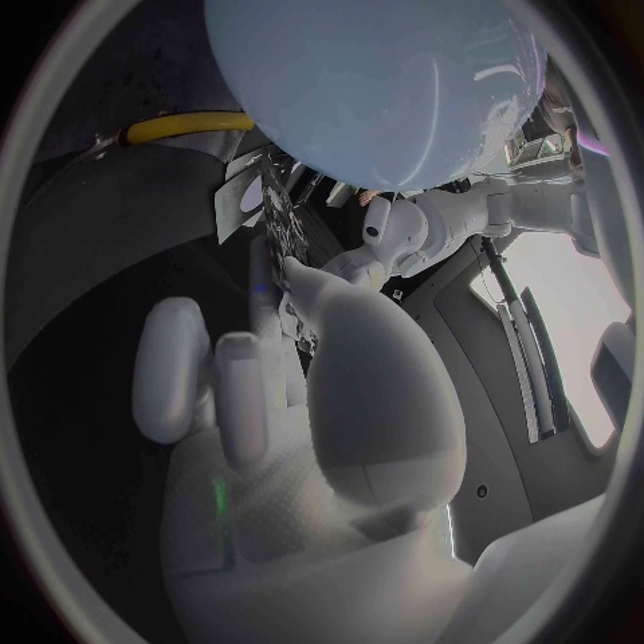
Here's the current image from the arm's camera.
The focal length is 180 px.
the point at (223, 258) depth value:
0.71 m
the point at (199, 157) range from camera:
0.14 m
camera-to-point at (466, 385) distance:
1.21 m
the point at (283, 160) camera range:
0.29 m
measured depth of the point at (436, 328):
1.83 m
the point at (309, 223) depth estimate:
1.80 m
